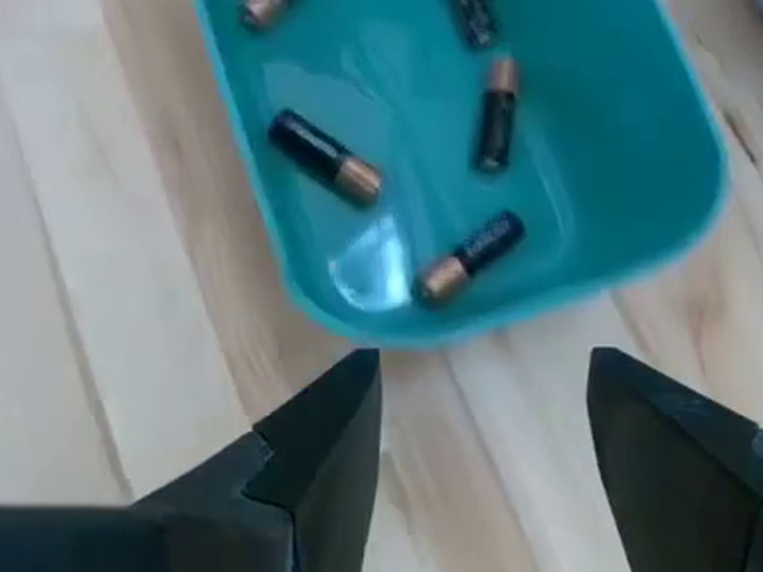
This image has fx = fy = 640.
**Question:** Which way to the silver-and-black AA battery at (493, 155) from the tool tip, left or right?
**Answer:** Right.

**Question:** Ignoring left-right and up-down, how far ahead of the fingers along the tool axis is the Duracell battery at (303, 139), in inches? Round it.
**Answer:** 6 inches.

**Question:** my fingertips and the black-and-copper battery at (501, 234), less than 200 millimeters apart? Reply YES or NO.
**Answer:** YES.

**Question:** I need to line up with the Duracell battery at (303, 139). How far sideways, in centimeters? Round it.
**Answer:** Left 6 centimeters.

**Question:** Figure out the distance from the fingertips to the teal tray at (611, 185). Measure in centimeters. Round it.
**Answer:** 16 centimeters.

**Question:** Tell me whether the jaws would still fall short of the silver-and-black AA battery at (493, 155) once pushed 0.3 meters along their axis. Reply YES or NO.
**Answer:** NO.

